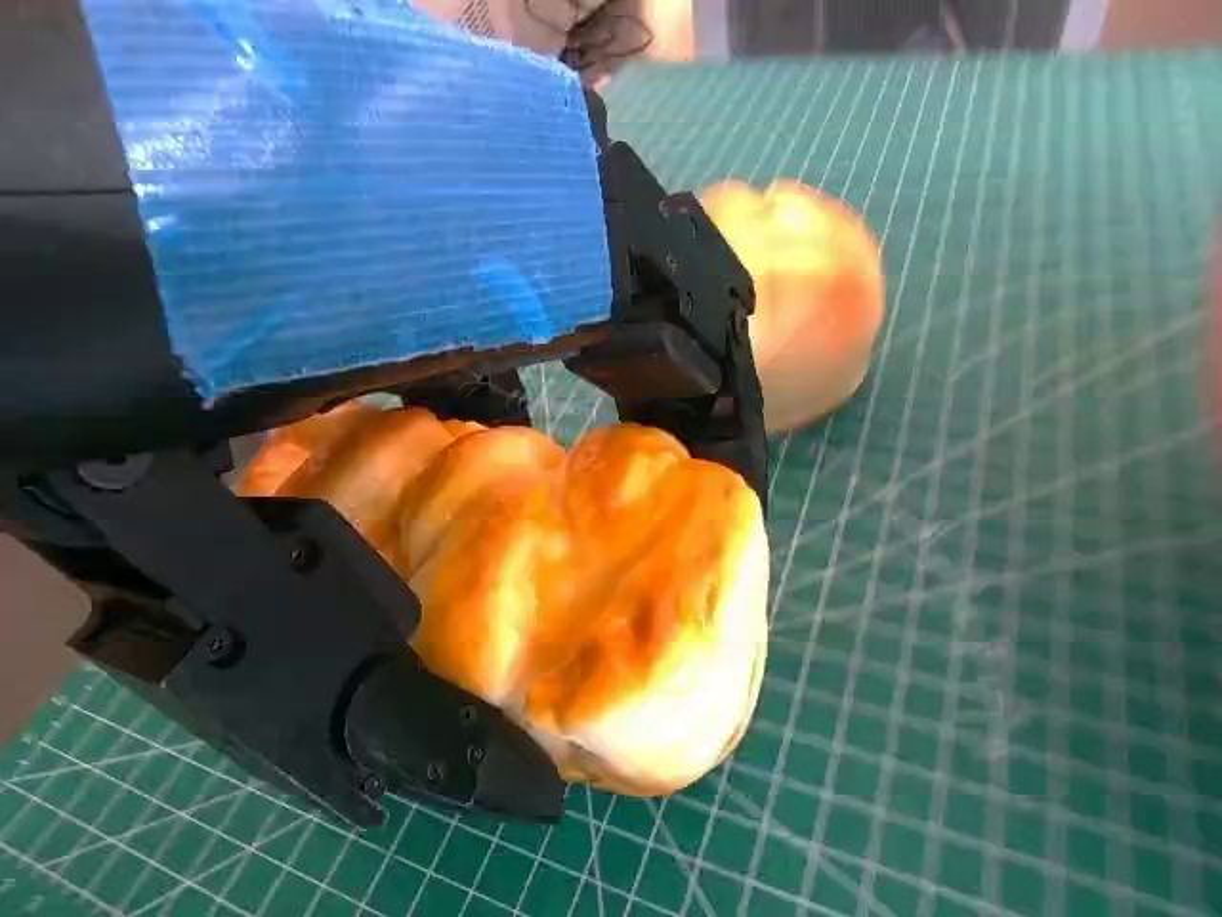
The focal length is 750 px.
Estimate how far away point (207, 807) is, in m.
0.159
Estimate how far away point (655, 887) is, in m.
0.135
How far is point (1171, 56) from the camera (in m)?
0.314
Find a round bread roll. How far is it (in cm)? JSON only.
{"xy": [812, 258], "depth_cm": 18.5}
